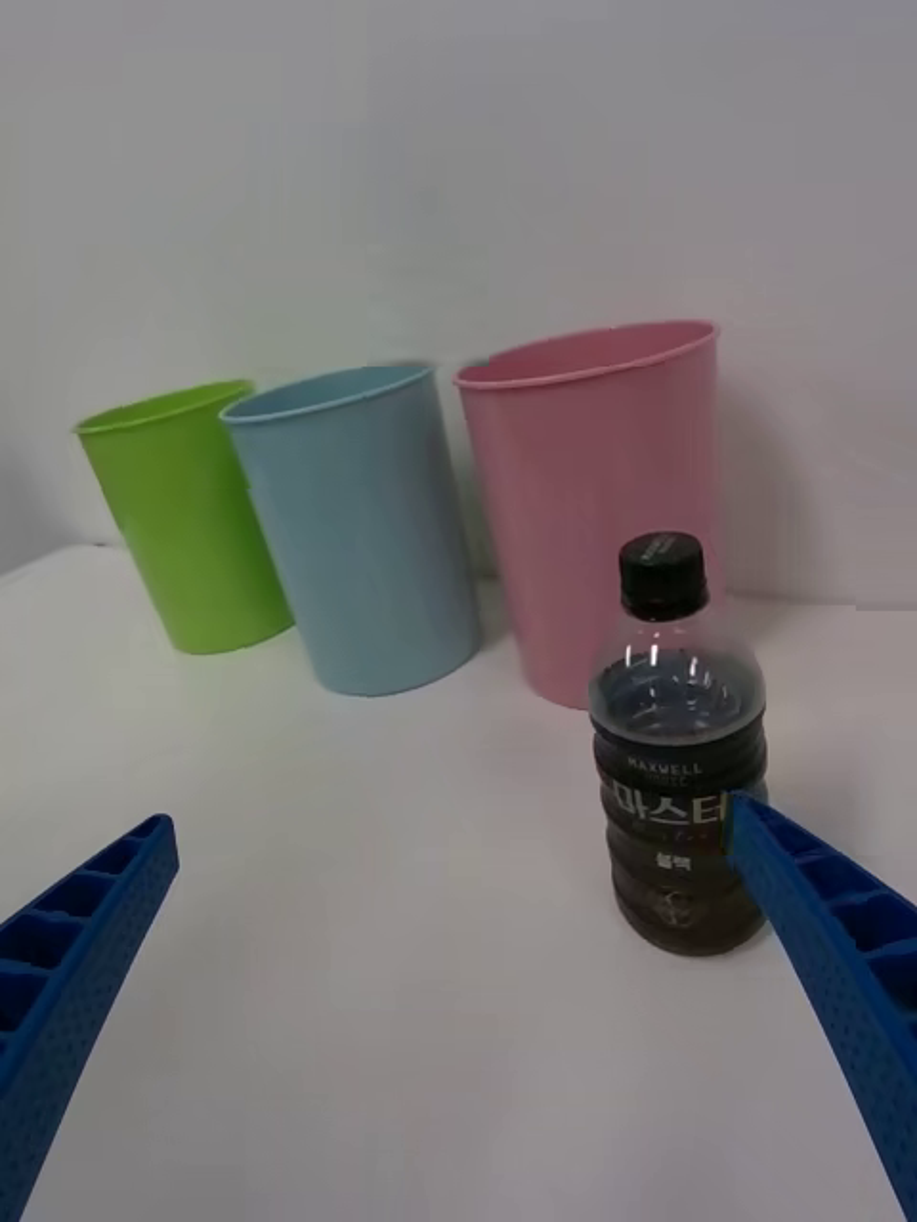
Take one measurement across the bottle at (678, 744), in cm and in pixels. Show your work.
Real size ≈ 6.5 cm
Edges: (593, 748), (765, 741)
Size in the image = √((765 − 593)² + (748 − 741)²) = 172 px
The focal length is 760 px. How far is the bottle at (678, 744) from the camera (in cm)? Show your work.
Depth = focal length × real size / size in the image = 760 × 6.5 / 172 = 28.7 cm
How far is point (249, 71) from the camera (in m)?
0.600
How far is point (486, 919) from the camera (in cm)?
36.8
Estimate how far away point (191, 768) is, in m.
0.541
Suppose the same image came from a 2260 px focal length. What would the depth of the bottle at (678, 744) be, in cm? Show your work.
Depth = focal length × real size / size in the image = 2260 × 6.5 / 172 = 85.4 cm
